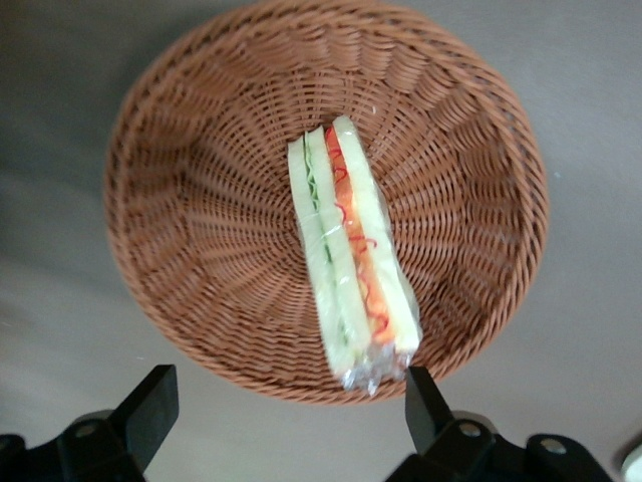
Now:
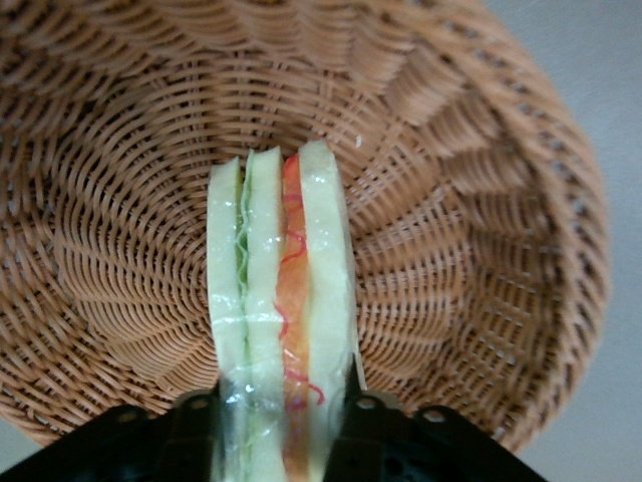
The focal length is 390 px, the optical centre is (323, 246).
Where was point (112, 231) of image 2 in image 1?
[226, 201]
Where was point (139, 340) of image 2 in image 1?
[246, 282]
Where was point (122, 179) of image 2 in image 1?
[231, 163]
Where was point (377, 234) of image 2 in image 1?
[396, 168]
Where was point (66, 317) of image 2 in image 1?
[197, 272]
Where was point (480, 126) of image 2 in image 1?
[441, 81]
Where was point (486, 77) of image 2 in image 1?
[435, 52]
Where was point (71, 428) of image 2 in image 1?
[210, 346]
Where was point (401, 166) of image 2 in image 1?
[403, 121]
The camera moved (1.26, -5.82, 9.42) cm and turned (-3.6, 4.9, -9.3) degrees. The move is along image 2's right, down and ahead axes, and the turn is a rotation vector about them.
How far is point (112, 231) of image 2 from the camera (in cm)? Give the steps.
In image 1: (226, 201)
Lens distortion: small
Corrected for the turn = (226, 201) rotated by (3.6, -4.9, 9.3) degrees = (200, 156)
Shift in x = 200 - 112 = 88 px
Pixels from centre = 200 - 323 = -123 px
Depth = (focal length * move right - pixels from centre * move ahead) / shift = (390 * 1.26 - (-123) * 9.42) / 88 = (491.4 - (-1158.66)) / 88 = 1650.06 / 88 = 18.8 cm
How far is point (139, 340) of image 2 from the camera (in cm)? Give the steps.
In image 1: (246, 282)
Lens distortion: small
Corrected for the turn = (246, 282) rotated by (3.6, -4.9, 9.3) degrees = (208, 242)
Shift in y = 242 - 340 = -98 px
Pixels from centre = 242 - 246 = -4 px
Depth = (focal length * move down - pixels from centre * move ahead) / shift = (390 * (-5.82) - (-4) * 9.42) / (-98) = (-2269.8 - (-37.68)) / (-98) = -2232.12 / (-98) = 22.8 cm
